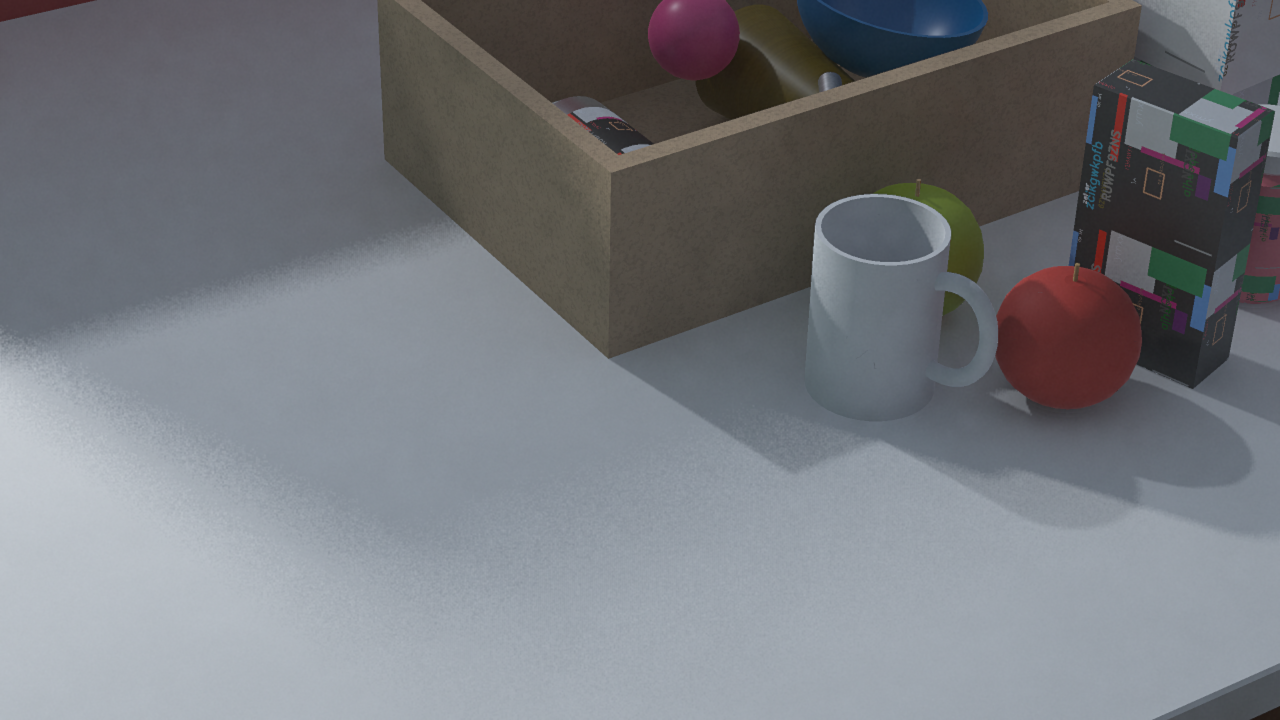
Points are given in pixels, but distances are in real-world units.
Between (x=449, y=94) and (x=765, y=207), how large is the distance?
0.204 m

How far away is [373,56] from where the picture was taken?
1664 millimetres

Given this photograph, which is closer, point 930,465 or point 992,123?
point 930,465

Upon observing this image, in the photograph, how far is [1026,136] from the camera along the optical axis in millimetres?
1482

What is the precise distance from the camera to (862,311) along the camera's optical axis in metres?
1.292

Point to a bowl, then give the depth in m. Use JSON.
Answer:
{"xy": [887, 45], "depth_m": 1.483}

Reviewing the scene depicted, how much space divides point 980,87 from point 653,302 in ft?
0.781

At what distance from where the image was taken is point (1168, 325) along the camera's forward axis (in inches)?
53.23

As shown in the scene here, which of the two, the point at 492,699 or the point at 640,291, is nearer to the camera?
the point at 492,699

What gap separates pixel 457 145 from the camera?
1455 millimetres

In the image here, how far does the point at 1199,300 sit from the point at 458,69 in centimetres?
43.9

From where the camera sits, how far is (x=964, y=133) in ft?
4.753

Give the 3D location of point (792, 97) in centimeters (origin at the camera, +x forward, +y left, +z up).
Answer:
(150.6, -9.3, 16.0)

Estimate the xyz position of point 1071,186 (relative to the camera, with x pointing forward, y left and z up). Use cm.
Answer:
(152.9, -26.8, 10.8)

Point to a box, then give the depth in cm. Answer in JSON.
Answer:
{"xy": [1172, 209], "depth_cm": 131.7}

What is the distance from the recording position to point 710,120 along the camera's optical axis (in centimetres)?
159.4

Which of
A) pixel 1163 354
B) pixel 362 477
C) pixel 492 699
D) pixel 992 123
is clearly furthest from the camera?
pixel 992 123

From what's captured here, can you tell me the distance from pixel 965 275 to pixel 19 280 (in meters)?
0.544

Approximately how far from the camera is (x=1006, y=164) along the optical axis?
4.868 feet
